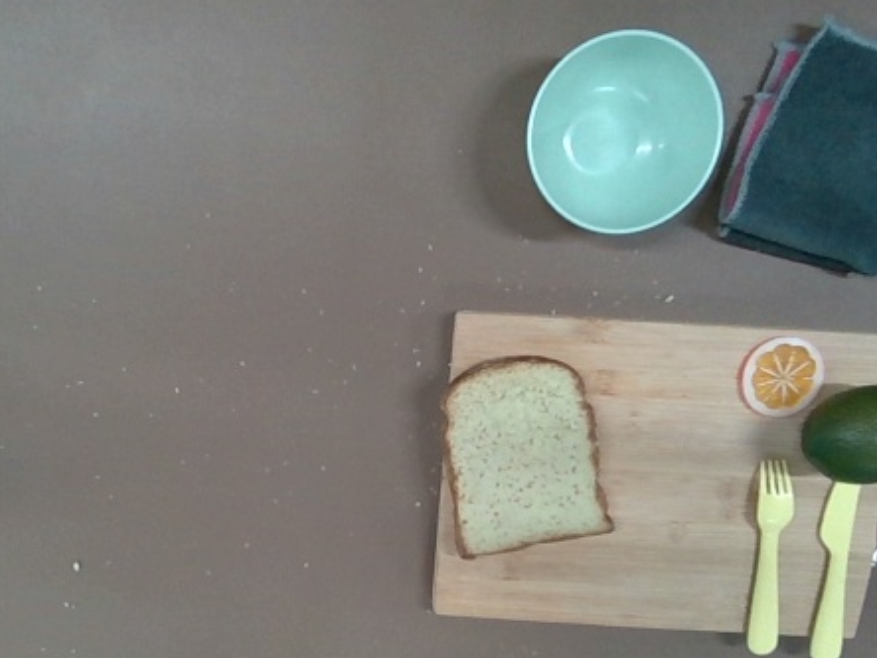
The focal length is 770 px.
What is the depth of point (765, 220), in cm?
50.3
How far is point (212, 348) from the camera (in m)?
0.572
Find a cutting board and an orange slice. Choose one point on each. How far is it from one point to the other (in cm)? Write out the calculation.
Cutting board: pixel (682, 439), depth ≈ 55.5 cm
Orange slice: pixel (783, 374), depth ≈ 53.5 cm
Offset in the image plane ≈ 7.8 cm
Depth offset = 55.5 - 53.5 = 2.0 cm
Distance = √(offset in the image plane² + depth offset²) = √(7.8² + 2.0²) = 8.1 cm
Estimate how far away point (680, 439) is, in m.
0.555
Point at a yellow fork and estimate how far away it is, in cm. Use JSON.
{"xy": [773, 512], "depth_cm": 55.5}
